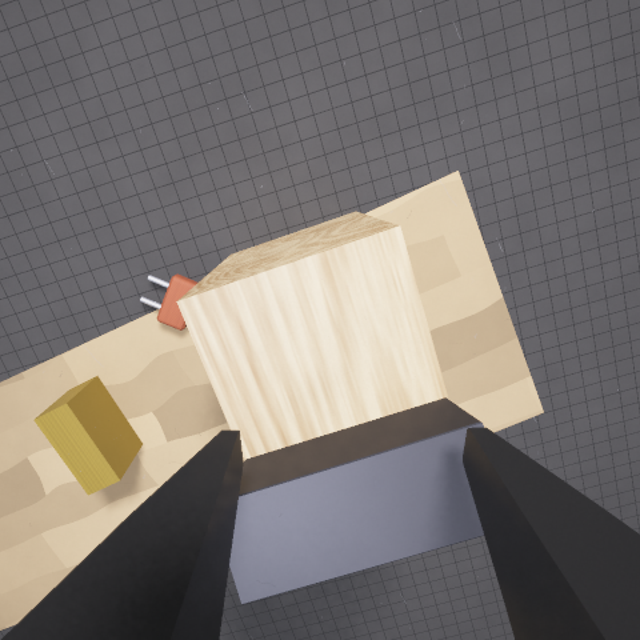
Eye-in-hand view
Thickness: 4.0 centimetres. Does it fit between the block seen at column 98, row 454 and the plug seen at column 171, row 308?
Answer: yes
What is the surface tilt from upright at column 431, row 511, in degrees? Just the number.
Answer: 73
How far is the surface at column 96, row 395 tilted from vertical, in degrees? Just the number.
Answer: 0
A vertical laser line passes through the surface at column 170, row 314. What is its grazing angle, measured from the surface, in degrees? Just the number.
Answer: 90
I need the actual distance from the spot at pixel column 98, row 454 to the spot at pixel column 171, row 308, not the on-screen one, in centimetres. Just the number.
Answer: 12.3
